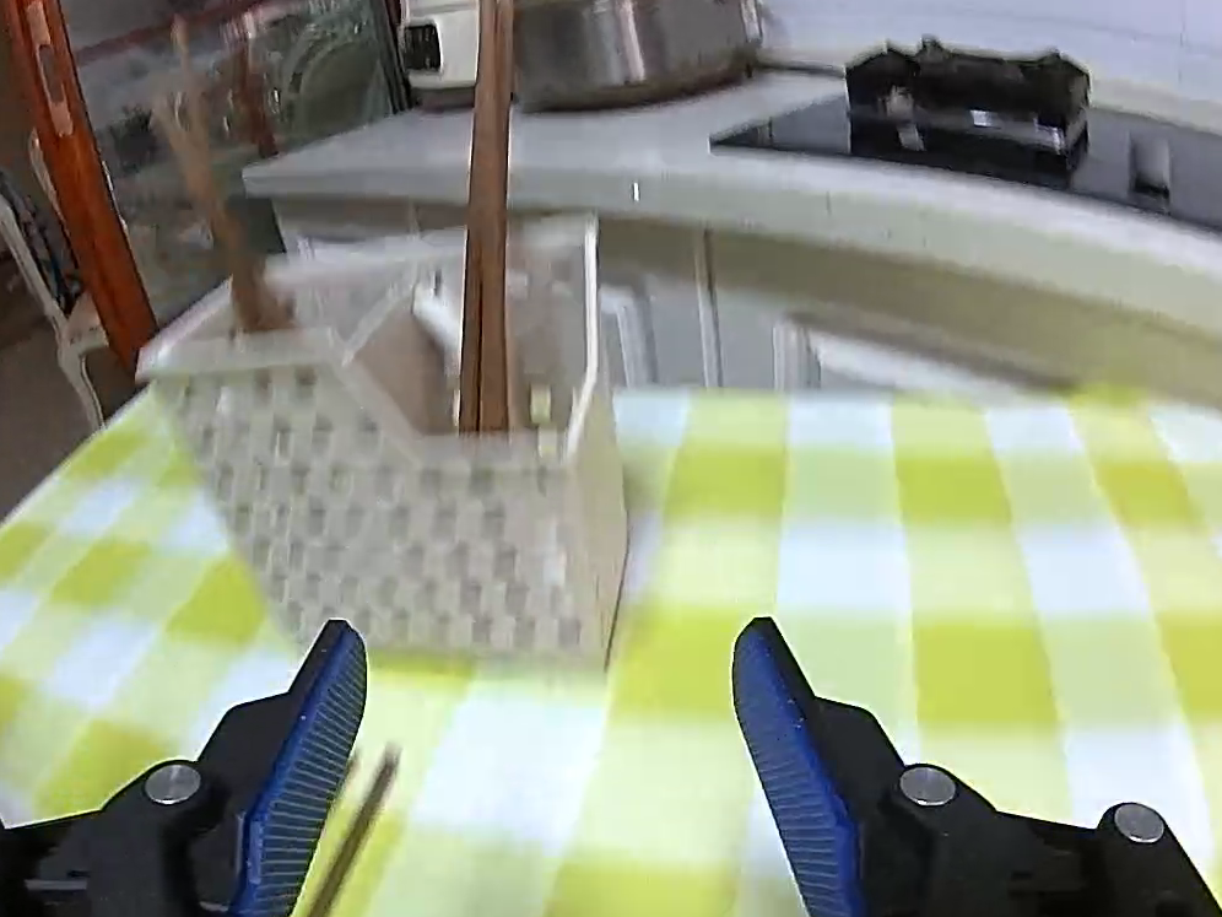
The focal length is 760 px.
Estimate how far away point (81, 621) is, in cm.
35.4
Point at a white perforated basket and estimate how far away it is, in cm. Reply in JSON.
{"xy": [341, 474], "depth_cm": 24.6}
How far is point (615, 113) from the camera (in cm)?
78.8
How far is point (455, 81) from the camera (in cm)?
99.9
